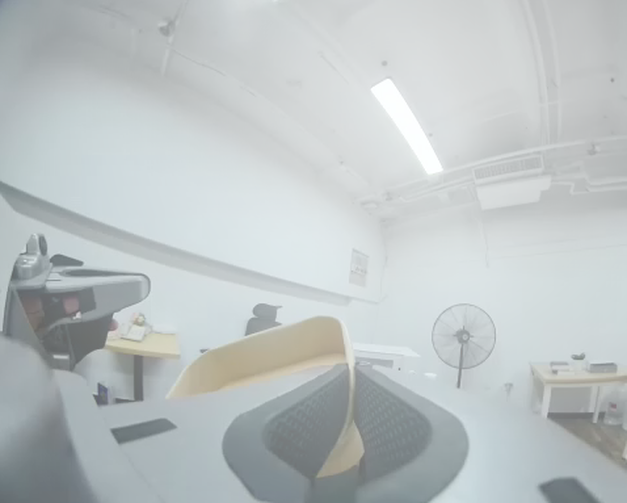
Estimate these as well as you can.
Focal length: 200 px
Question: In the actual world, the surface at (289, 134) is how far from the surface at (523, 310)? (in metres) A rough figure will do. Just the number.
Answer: 3.7

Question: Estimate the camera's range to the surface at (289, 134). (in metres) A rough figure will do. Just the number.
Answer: 2.3

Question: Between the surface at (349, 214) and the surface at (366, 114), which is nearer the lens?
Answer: surface at (366, 114)

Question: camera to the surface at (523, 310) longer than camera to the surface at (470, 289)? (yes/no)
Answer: no

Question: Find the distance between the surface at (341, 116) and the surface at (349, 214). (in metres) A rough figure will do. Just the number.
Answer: 1.4

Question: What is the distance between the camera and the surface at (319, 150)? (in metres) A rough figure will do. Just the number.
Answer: 2.4

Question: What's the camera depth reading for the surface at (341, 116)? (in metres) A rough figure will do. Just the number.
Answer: 2.1

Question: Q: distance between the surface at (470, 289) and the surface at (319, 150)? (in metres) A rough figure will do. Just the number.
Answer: 2.8

